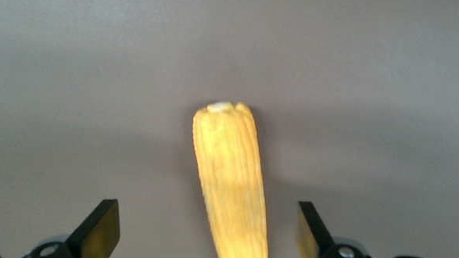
Operator: In the direction the fingers point, how far is the corn at 225,141 ahead of the jaws?
[A] 6.8 centimeters [B] 11.5 centimeters
Robot: A
Operator: How far left/right must the TCP travel to sit in line with the corn at 225,141?
Robot: 0.8 centimeters right.
